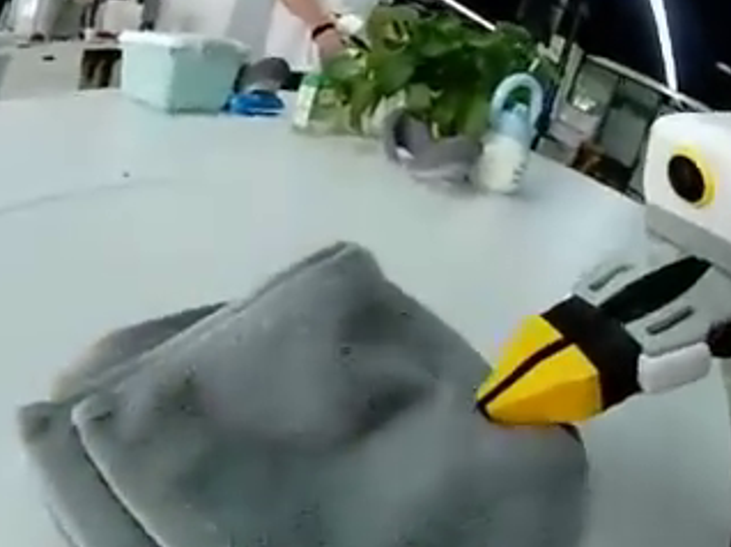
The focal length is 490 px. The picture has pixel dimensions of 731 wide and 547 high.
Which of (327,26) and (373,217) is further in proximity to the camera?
(327,26)

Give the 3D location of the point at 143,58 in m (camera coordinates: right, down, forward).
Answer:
(-0.388, -0.397, 0.745)

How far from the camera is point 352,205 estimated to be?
505 mm

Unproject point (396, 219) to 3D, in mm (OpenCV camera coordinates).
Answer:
(32, -56, 503)

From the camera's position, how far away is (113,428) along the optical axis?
0.420 ft

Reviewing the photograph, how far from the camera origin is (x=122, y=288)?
27.1cm

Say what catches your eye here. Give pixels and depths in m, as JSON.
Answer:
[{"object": "potted plant", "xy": [437, 65], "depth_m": 0.715}, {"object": "grey towel", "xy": [320, 447], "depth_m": 0.149}, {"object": "pale blue bin", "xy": [178, 67], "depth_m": 0.715}]

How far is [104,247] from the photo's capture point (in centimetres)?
31.0

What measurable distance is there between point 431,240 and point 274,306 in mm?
319

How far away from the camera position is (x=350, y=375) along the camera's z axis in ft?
0.57

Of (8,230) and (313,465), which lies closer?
(313,465)

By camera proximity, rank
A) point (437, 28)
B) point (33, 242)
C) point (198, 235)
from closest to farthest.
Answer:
point (33, 242) → point (198, 235) → point (437, 28)

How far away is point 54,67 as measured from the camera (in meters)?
1.95

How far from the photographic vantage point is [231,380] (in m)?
0.15

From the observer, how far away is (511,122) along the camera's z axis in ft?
2.42

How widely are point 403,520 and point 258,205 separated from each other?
35.4 centimetres

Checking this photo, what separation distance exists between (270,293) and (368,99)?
0.65 meters

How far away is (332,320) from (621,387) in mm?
120
